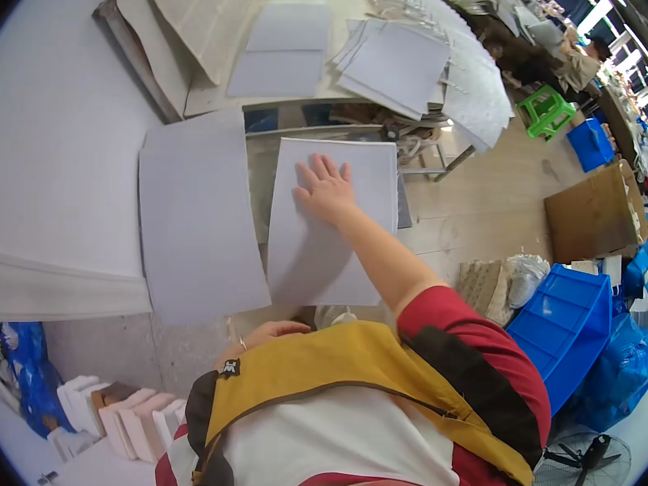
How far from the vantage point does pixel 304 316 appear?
3.845 ft

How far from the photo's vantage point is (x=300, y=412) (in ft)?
0.684

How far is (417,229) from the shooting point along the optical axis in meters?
1.340

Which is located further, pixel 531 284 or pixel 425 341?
pixel 531 284

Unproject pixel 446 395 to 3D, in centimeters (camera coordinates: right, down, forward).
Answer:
(10.1, 12.8, 16.6)

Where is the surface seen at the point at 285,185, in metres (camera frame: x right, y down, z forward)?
(-0.083, -0.122, 0.530)

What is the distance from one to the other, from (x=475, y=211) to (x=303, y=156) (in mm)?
1501

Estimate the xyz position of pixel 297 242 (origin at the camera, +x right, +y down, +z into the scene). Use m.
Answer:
(-0.053, -0.002, 0.510)

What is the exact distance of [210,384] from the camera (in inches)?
10.19

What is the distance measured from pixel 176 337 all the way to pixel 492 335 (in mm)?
1394

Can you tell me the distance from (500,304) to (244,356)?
1.217 m

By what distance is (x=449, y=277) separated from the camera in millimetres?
1297

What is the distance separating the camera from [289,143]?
540mm

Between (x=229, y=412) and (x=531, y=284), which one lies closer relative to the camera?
(x=229, y=412)

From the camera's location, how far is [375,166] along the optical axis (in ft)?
1.780

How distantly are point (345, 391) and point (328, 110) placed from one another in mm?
1207

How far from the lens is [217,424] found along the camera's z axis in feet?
0.667

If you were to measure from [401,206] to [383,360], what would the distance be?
38.3 cm

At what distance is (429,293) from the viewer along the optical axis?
31.5cm

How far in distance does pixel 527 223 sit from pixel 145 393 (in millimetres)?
3071
